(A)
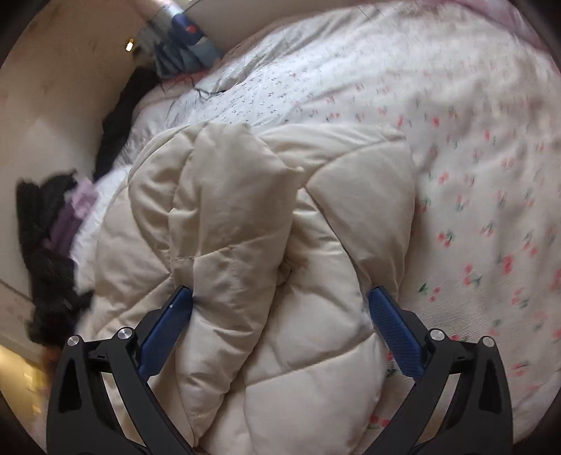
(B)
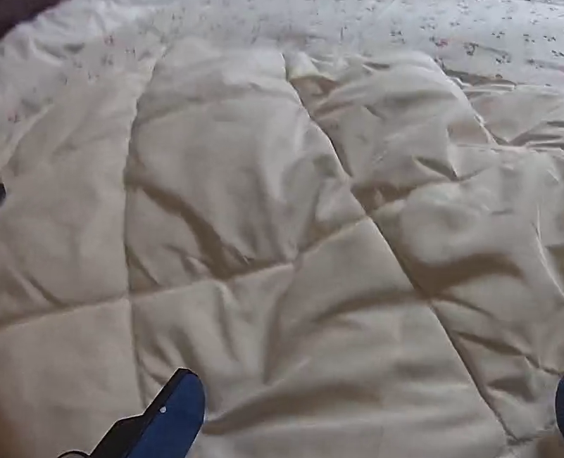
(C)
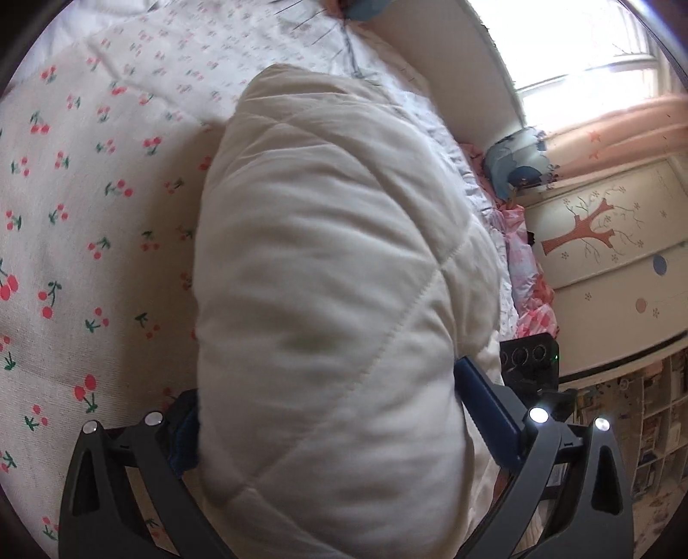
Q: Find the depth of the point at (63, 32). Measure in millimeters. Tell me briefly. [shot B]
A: Depth: 425 millimetres.
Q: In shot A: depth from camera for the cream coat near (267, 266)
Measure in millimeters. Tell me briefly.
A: Around 102 millimetres.
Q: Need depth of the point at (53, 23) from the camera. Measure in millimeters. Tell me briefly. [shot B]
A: Estimated at 422 millimetres.
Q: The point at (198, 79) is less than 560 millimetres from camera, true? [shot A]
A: No.
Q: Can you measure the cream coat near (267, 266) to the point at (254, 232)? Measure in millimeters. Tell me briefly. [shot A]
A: They're about 18 millimetres apart.
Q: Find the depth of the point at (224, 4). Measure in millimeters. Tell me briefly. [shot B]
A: The camera is 527 millimetres from the point at (224, 4).
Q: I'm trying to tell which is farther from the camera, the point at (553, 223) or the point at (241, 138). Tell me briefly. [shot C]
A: the point at (553, 223)
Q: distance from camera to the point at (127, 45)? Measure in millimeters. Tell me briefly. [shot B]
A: Close to 457 millimetres.
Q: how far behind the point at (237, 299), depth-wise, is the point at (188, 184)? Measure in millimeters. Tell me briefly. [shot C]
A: About 64 millimetres.
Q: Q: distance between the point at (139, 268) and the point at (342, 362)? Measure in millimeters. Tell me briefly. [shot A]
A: Straight line: 127 millimetres.
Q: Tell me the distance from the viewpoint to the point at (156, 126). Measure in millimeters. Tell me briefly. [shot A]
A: Roughly 739 millimetres.
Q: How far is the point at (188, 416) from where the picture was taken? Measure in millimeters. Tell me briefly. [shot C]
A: The camera is 71 millimetres from the point at (188, 416).
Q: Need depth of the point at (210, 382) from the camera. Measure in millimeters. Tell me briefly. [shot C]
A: I'd estimate 69 millimetres.
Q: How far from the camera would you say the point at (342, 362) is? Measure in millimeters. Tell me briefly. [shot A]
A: Roughly 88 millimetres from the viewpoint.
